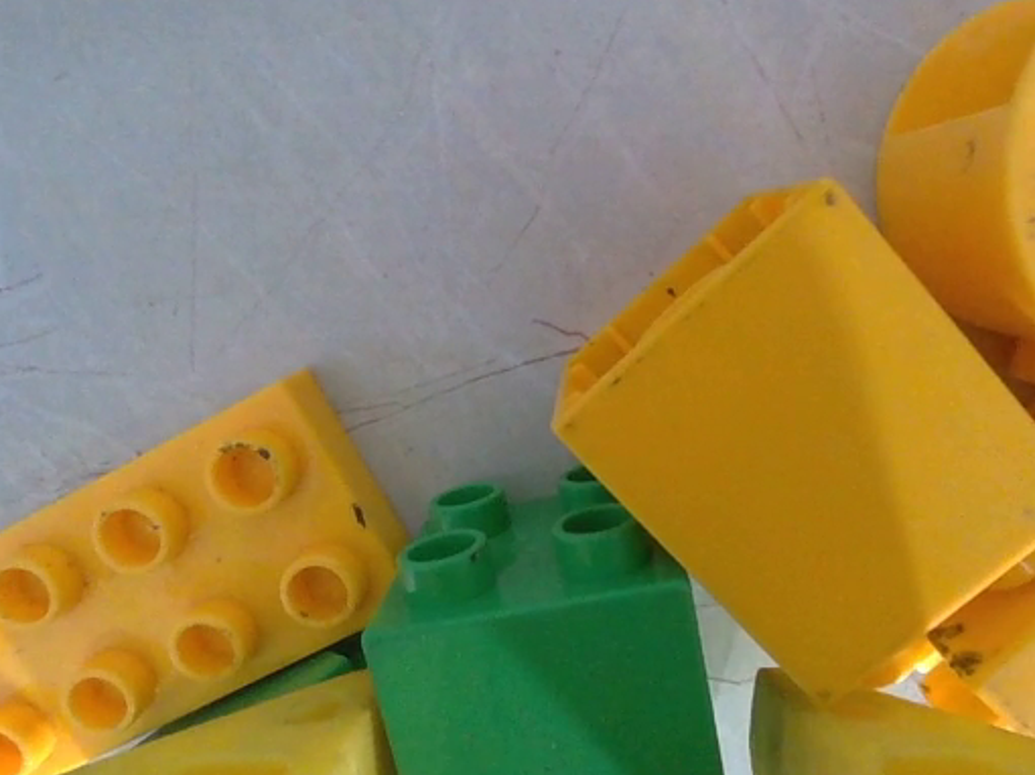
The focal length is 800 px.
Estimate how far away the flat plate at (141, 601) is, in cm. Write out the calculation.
Actual span ≈ 3.0 cm
Edges: (96, 484), (212, 700)
Span in pixels = √((212 - 96)² + (700 - 484)²) = 245 px
Depth = focal length · actual span / span in pixels = 800 · 3.0 / 245 = 9.8 cm
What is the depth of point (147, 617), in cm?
9.7
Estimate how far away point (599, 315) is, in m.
0.099
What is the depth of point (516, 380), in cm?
10.1
